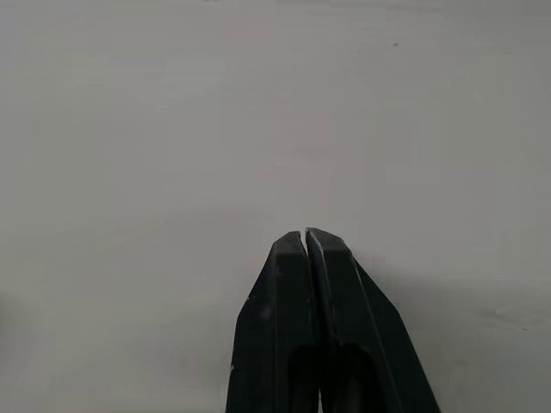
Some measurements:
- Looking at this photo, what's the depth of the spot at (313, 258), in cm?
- Approximately 7.8 centimeters.
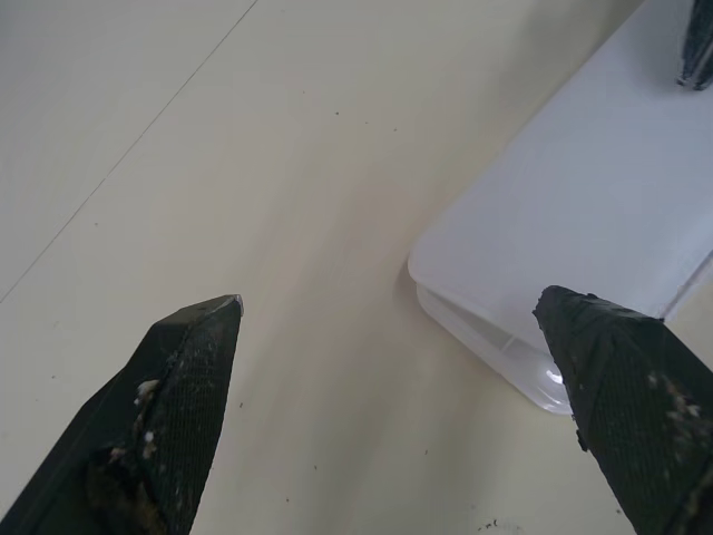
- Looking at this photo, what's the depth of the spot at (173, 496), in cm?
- Approximately 6.5 centimeters.
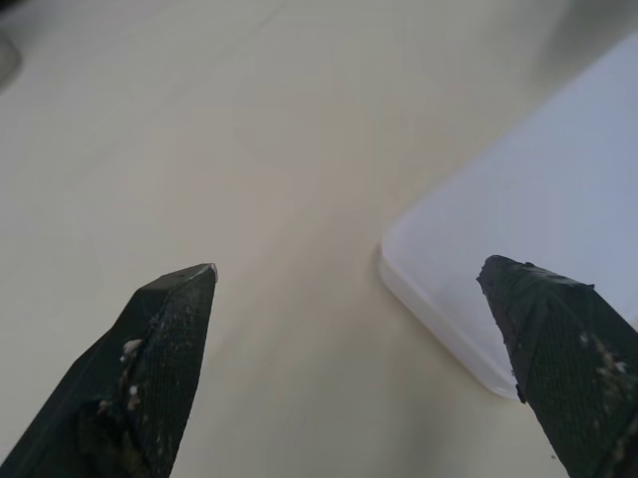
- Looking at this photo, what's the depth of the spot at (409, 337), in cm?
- Approximately 17.3 centimeters.
